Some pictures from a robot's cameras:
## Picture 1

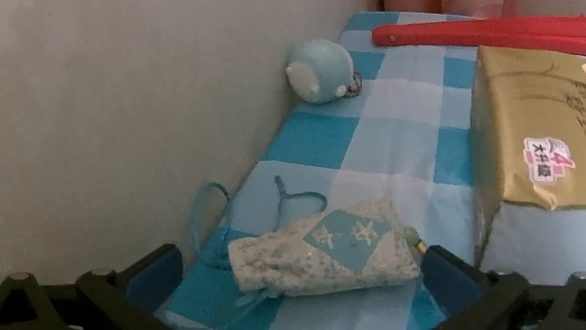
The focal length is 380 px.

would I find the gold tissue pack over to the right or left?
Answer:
Right.
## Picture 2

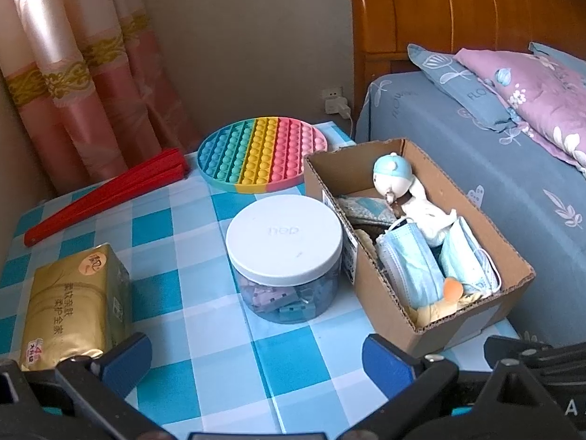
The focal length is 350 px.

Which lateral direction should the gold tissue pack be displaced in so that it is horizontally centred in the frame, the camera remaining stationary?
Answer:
Right.
